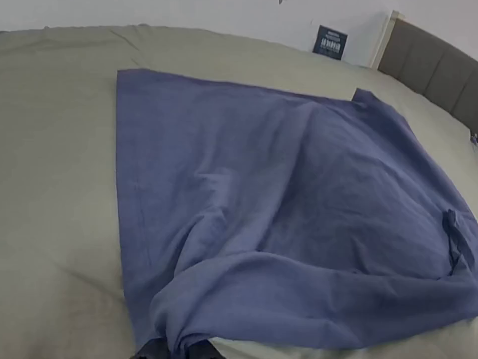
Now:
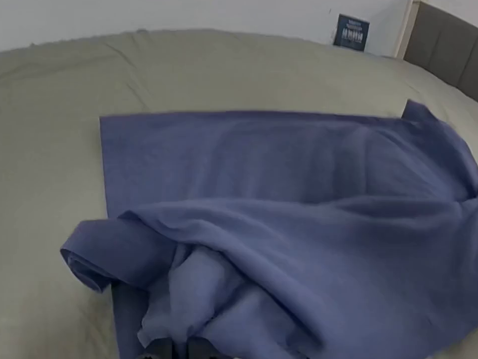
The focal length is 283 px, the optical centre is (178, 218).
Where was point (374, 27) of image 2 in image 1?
[351, 39]
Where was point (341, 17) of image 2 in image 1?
[321, 28]
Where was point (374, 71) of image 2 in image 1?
[342, 72]
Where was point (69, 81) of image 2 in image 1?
[85, 54]
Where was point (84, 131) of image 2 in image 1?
[101, 83]
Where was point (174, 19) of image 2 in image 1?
[172, 18]
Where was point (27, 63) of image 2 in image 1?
[45, 40]
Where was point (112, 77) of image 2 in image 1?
[120, 54]
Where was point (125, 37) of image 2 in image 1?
[129, 28]
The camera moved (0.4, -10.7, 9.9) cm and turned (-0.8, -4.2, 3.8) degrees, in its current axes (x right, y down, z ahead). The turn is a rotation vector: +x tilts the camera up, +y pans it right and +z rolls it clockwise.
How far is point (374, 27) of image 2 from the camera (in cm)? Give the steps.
In image 1: (351, 39)
Lens distortion: too large to triangulate
Depth by eye ≈ 83.6 cm
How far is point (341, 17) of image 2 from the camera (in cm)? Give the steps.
In image 1: (321, 28)
Lens distortion: too large to triangulate
Depth by eye ≈ 81.1 cm
